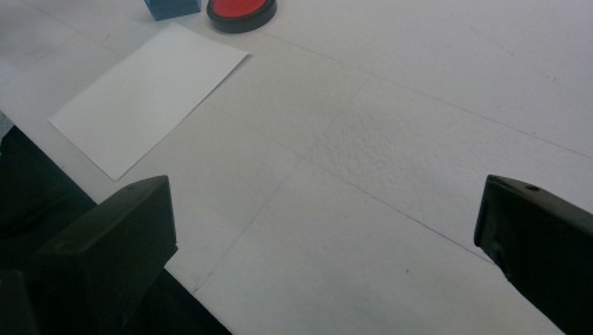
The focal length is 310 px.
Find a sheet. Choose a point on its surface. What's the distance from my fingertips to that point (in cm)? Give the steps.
Where the fingertips would meet: pixel (320, 184), depth ≈ 11.2 cm
Sheet: pixel (146, 94), depth ≈ 26.1 cm
Forward = object depth - fingertip depth = 26.1 - 11.2 = 14.9 cm
Right of the fingertips ≈ -13.8 cm
Down from the fingertips ≈ -6.9 cm
Total distance = √(forward² + right² + down²) = √(14.9² + (-13.8)² + (-6.9)²) = 21.4 cm
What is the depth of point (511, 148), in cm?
19.1
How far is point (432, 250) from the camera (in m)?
0.166
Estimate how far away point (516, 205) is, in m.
0.075
